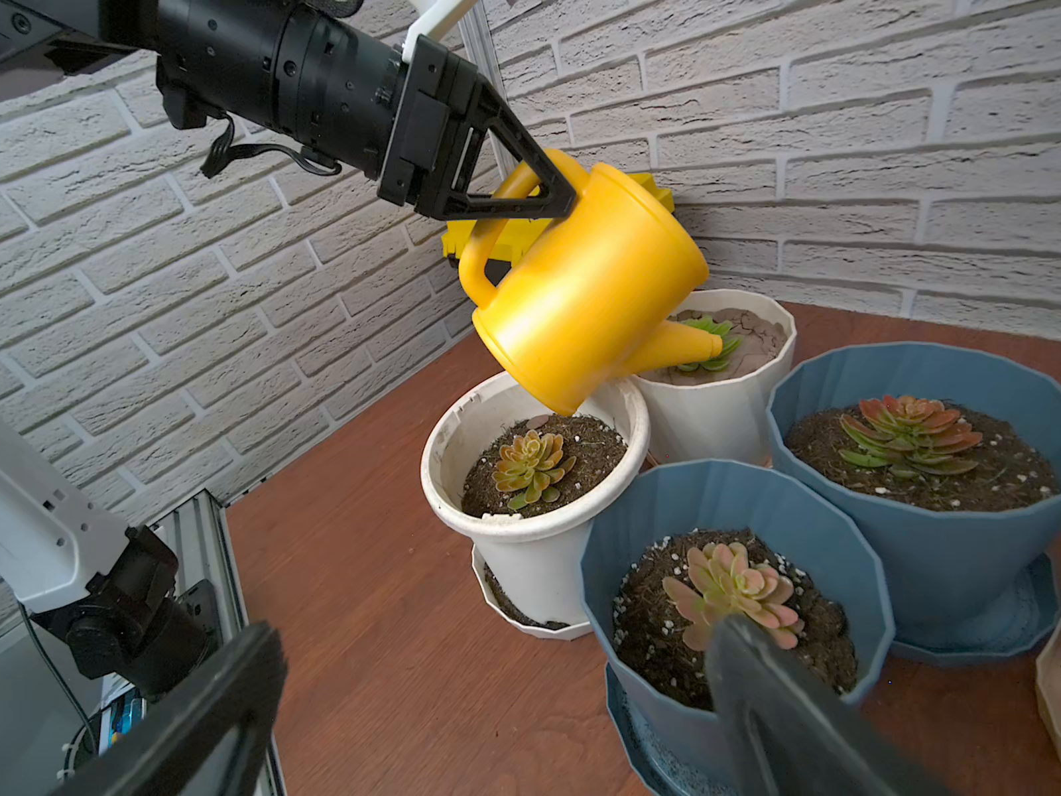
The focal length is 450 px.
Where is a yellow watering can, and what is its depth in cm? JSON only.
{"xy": [587, 296], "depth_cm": 25.5}
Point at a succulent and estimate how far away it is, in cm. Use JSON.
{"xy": [532, 465], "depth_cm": 33.9}
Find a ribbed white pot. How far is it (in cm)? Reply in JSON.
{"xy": [710, 412], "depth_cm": 33.8}
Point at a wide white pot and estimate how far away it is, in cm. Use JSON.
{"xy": [532, 564], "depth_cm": 29.8}
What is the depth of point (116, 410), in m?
0.624
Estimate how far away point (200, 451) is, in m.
0.700
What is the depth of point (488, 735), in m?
0.317
